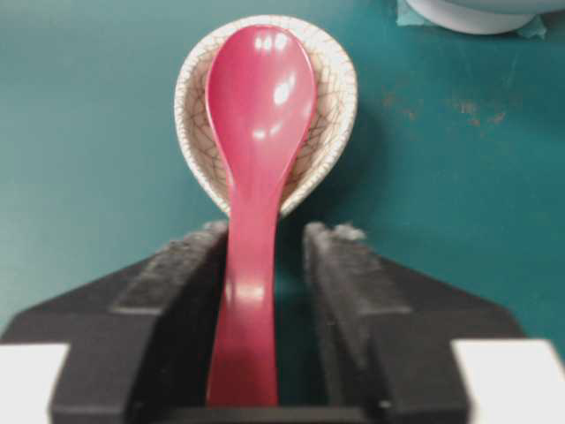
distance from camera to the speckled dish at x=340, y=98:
19.5 centimetres
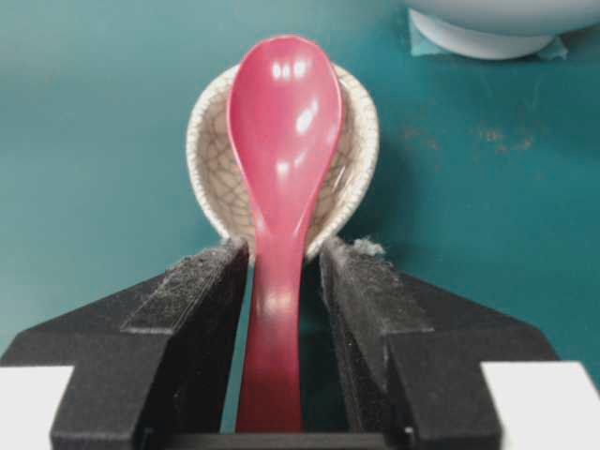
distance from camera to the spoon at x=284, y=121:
20.0 centimetres
